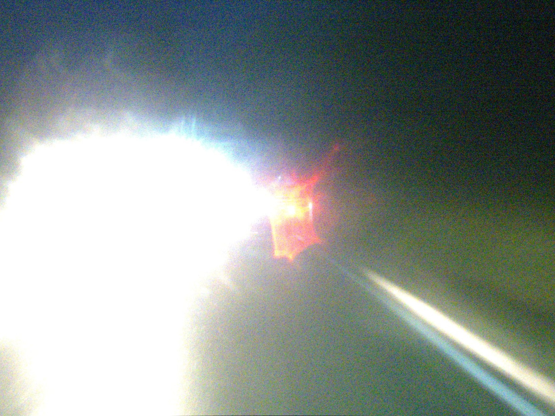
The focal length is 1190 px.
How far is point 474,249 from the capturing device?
21.0 metres

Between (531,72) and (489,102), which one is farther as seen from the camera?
(489,102)

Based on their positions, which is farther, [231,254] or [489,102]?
[489,102]

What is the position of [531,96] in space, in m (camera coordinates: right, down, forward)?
(6.65, -2.89, 31.08)

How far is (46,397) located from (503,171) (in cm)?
2354

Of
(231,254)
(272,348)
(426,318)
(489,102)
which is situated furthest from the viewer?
(489,102)

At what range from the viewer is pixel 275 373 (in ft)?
33.2

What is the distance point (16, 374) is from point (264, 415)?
8.36 feet

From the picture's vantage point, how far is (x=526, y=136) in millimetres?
31505

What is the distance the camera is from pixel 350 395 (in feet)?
28.8

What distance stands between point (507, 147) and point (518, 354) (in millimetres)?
21369

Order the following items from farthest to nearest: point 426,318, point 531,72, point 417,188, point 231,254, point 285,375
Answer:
1. point 417,188
2. point 531,72
3. point 231,254
4. point 426,318
5. point 285,375

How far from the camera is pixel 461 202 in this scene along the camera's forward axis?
94.1ft

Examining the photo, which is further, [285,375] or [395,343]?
[395,343]

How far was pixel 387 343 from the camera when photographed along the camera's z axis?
12077 mm

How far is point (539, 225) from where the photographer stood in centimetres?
1945

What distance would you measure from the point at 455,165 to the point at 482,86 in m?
5.50

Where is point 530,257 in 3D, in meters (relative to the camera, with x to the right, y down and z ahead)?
(3.73, 0.72, 17.58)

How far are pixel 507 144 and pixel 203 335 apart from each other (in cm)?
2051

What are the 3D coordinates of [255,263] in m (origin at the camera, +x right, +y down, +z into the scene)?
(-0.50, 1.25, 27.00)

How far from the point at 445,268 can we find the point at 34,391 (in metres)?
13.1

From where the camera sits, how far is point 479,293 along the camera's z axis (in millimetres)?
15494

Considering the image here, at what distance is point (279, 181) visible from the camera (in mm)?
26984
